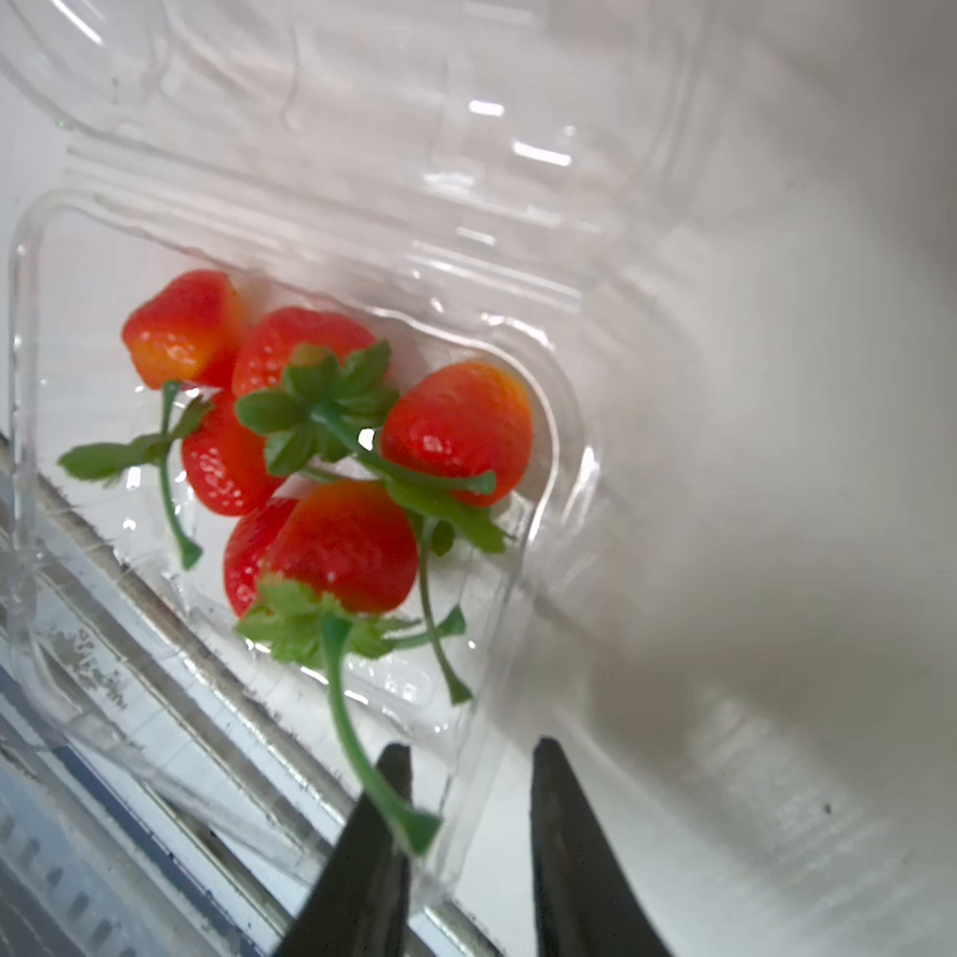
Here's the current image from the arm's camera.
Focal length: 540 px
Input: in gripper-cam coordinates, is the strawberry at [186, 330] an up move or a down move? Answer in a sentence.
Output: In the gripper's camera frame, the direction toward the strawberry at [186, 330] is up.
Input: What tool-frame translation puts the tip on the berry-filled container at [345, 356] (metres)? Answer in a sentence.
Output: The fingertips will meet the berry-filled container at [345, 356] after a gripper-frame move of 0.02 meters left, 0.06 meters up and 0.03 meters forward.
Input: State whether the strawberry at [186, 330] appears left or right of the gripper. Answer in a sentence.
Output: Relative to my fingers, the strawberry at [186, 330] is on my left.
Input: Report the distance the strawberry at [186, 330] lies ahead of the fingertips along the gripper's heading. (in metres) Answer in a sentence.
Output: The fingertips would draw even with the strawberry at [186, 330] after a forward move of 0.04 meters.
